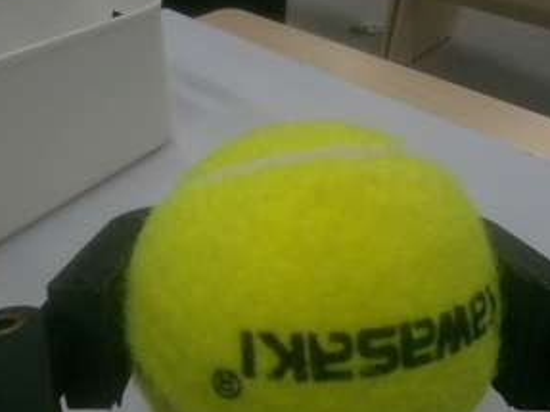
lens-to-ball at <313, 286> distance (inches): 1.9
camera range to the spot at pixel <87, 169> (inches): 9.5
depth at the spot at pixel <399, 127> (inches): 12.6
the spot at pixel <422, 127> distance to camera (inches): 12.6
the spot at pixel <206, 144> depth estimate (inches): 11.5
